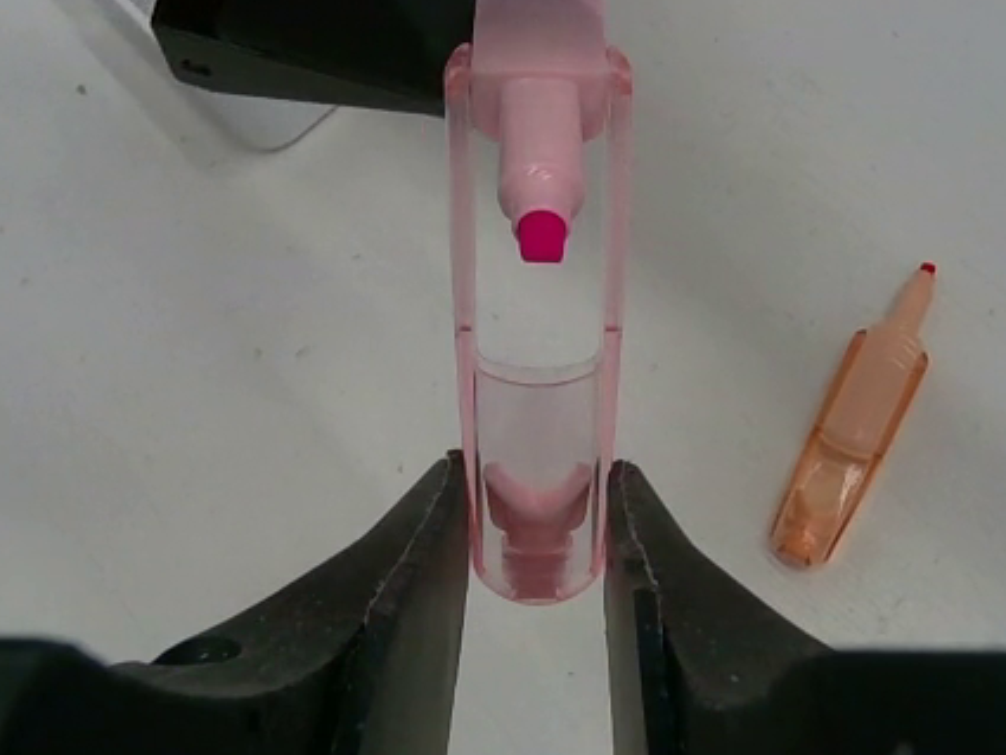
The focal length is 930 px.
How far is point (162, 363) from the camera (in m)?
0.375
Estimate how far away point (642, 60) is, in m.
0.393
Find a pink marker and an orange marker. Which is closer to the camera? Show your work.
Pink marker: pixel (538, 84), depth ≈ 12.4 cm
Orange marker: pixel (886, 363), depth ≈ 31.1 cm
Depths: 12.4 < 31.1
Closer: pink marker
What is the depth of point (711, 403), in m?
0.329
